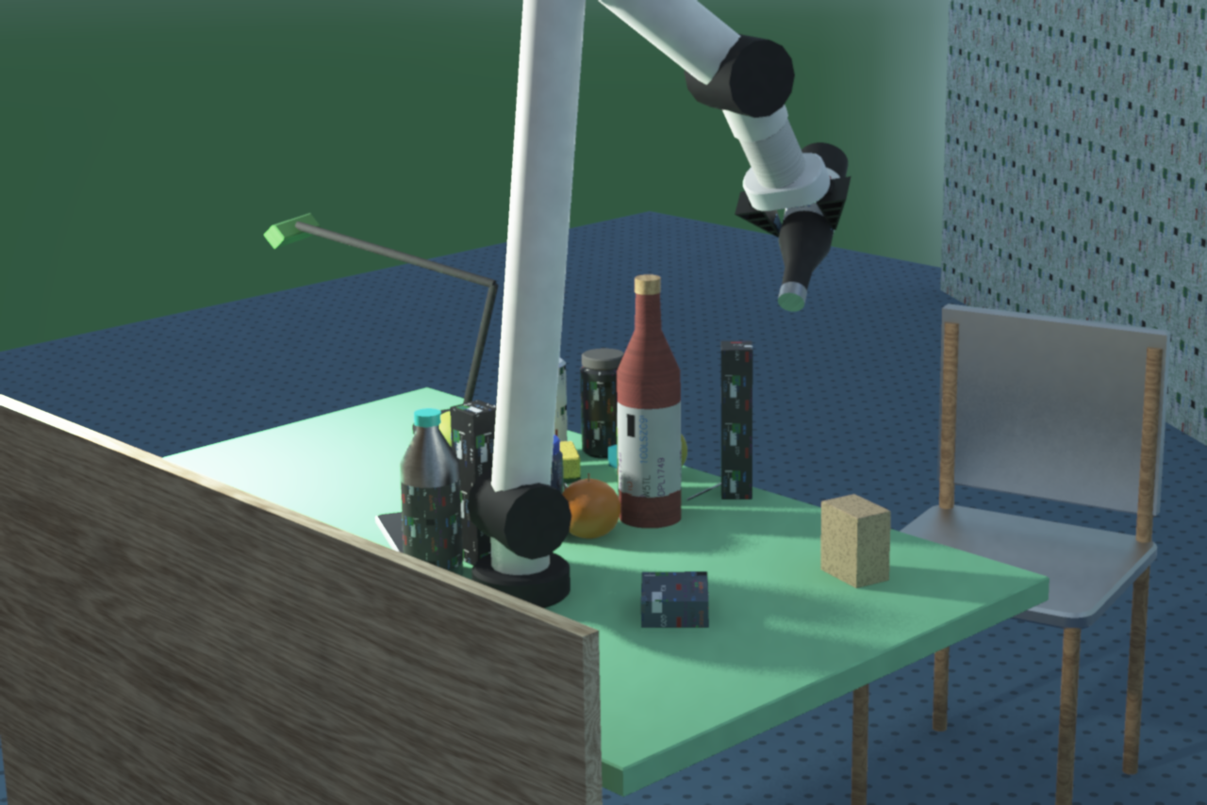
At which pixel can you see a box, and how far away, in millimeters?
[855, 540], 2387 millimeters

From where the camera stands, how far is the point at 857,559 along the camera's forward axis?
2392mm

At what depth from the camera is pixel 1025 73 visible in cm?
678.3

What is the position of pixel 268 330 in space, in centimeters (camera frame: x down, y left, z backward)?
(-24.2, 112.2, -722.6)

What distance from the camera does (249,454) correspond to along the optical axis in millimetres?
2898

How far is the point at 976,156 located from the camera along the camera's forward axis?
720.5 centimetres

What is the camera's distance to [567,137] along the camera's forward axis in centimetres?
225.5

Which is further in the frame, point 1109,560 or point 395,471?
point 1109,560

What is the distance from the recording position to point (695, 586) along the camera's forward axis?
7.644ft

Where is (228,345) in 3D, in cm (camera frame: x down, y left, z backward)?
(-18.6, 122.4, -704.9)

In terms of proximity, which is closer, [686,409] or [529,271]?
[529,271]

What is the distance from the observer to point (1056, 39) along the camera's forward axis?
6.55 meters

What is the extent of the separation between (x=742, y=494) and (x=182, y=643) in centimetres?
71.8

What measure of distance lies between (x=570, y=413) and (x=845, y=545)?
3877 mm

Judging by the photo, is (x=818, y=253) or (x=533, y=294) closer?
(x=533, y=294)

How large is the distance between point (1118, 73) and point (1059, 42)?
15.45 inches

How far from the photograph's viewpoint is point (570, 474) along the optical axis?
2.76 m

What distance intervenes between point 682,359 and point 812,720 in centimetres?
265.2
